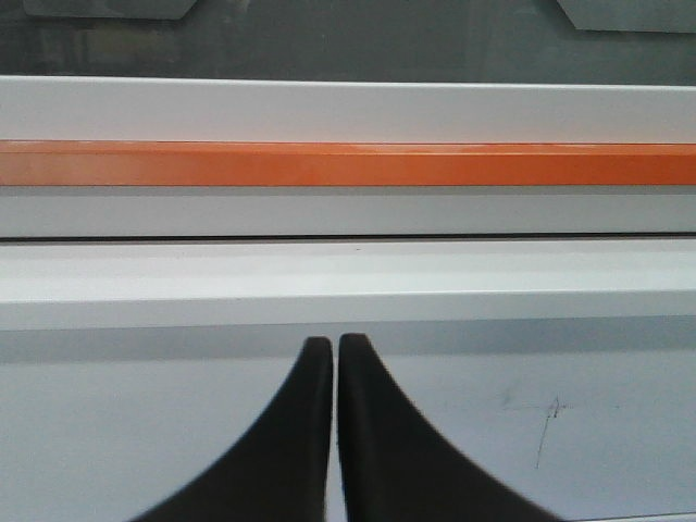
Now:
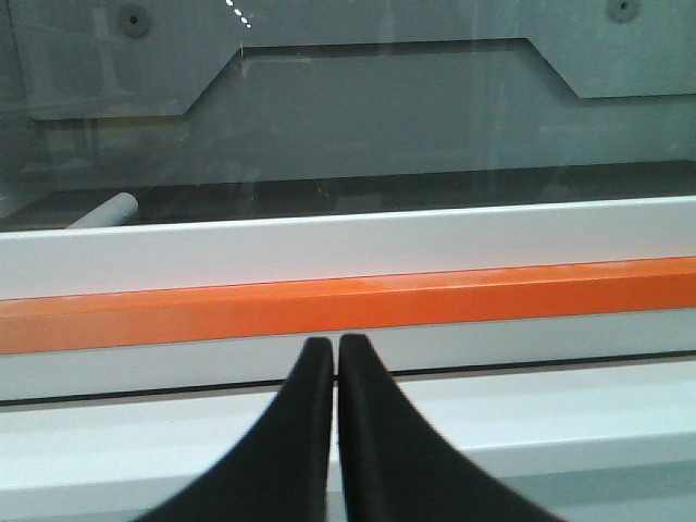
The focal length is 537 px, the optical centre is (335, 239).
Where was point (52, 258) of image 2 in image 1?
[67, 101]
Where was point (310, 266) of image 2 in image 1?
[308, 129]
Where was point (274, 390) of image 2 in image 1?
[269, 245]
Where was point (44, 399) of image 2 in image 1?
[55, 240]
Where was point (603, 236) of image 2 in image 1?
[579, 118]
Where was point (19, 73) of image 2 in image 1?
out of view
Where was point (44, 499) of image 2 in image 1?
[60, 313]
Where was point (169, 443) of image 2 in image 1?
[174, 275]
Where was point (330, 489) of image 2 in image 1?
[316, 321]
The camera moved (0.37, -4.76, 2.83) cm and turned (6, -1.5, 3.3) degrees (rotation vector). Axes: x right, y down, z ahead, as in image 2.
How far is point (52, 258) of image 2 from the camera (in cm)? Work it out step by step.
Match in image 1: (67, 101)
Lens distortion: small
Corrected for the turn = (67, 101) rotated by (-6, 1.5, -3.3) degrees = (84, 176)
Parallax in y = 176 - 258 = -82 px
Pixels from centre = 176 - 239 = -63 px
Depth = (focal length * move down - pixels from centre * move ahead) / parallax = (537 * (-4.76) - (-63) * 2.83) / (-82) = (-2556.12 - (-178.29)) / (-82) = -2377.83 / (-82) = 29.0 cm
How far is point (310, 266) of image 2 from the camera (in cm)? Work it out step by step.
Match in image 1: (308, 129)
Lens distortion: small
Corrected for the turn = (308, 129) rotated by (-6, 1.5, -3.3) degrees = (318, 188)
Parallax in y = 188 - 266 = -78 px
Pixels from centre = 188 - 239 = -51 px
Depth = (focal length * move down - pixels from centre * move ahead) / parallax = (537 * (-4.76) - (-51) * 2.83) / (-78) = (-2556.12 - (-144.33)) / (-78) = -2411.79 / (-78) = 30.9 cm
